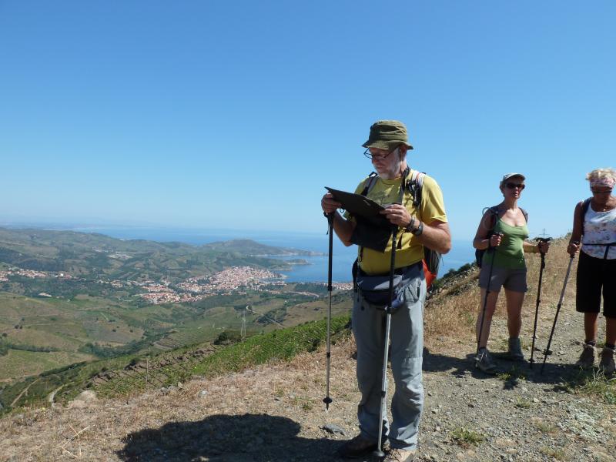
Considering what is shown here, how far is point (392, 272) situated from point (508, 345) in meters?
4.38

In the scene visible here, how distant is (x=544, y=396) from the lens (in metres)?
4.49

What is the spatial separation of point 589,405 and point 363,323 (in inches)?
124

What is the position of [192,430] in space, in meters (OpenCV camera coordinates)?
(-1.24, 2.15, 3.95)

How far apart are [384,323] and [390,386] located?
7.76 ft

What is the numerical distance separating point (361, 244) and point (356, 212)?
0.87ft

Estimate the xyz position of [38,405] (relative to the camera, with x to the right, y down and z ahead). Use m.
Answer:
(-3.83, 2.48, 5.20)

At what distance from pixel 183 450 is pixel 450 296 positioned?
367 inches

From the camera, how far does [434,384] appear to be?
4.96 m

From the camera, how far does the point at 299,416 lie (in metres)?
4.21

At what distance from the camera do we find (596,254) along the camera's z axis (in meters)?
4.82

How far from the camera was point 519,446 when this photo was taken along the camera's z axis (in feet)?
11.3

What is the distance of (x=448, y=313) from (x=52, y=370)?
2567 inches

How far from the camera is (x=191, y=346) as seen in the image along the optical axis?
32.8 meters

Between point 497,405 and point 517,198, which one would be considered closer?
point 497,405

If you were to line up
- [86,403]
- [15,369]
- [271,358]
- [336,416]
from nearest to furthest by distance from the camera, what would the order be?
[336,416]
[86,403]
[271,358]
[15,369]

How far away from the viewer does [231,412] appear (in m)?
4.38

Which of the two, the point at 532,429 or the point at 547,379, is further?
the point at 547,379

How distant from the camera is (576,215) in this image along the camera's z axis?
5.09 m

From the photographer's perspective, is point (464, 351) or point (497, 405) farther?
point (464, 351)

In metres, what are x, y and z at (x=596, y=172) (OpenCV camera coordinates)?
(3.72, -0.75, 4.72)

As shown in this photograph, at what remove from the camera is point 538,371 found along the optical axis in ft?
17.4

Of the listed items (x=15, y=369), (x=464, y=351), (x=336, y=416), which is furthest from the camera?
(x=15, y=369)
